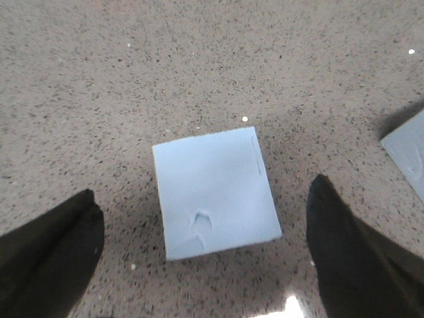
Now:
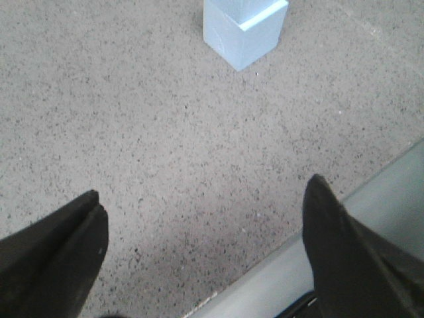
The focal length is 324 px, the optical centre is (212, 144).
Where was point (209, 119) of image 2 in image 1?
hidden
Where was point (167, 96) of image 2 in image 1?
hidden
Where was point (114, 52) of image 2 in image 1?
hidden
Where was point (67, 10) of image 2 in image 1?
[187, 49]
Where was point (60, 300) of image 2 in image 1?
on the gripper
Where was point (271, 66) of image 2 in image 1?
out of view
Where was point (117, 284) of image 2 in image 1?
out of view
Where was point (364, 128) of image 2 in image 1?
out of view
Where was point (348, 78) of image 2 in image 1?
out of view
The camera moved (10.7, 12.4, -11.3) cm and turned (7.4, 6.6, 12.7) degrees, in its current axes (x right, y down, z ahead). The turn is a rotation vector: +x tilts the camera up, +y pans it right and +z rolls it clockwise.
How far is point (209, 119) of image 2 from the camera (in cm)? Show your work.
Same point in image 1: hidden, so can't triangulate
Depth ≈ 32.3 cm
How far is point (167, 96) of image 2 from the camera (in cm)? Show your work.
Same point in image 1: hidden, so can't triangulate
Depth ≈ 33.5 cm
